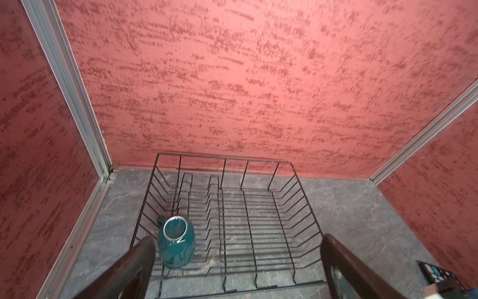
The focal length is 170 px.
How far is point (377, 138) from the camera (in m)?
0.684
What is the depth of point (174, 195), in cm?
54.2
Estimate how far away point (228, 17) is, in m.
0.356
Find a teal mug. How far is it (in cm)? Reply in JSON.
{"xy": [176, 238], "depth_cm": 33.1}
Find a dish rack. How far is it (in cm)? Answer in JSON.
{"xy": [243, 200], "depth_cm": 58.8}
